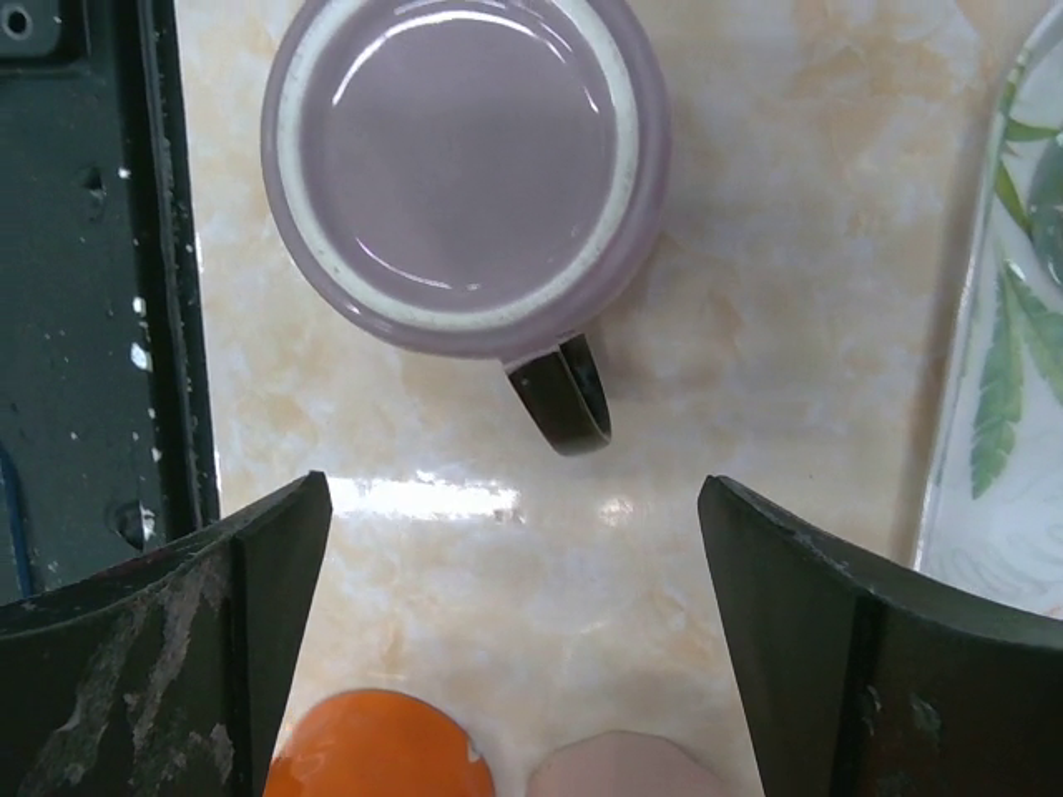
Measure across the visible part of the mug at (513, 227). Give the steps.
Actual size ~ 7.6 cm
Edge pixels: (278, 227), (658, 227)
Apparent size = 658 - 278 = 380 px
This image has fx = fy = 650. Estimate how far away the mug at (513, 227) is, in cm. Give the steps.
Depth = focal length * actual size / apparent size = 650 * 7.6 / 380 = 13.0 cm
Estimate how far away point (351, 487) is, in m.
0.234
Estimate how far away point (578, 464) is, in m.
0.222
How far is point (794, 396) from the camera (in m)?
0.209
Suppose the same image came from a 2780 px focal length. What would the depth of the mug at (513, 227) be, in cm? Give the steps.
Depth = focal length * actual size / apparent size = 2780 * 7.6 / 380 = 55.6 cm
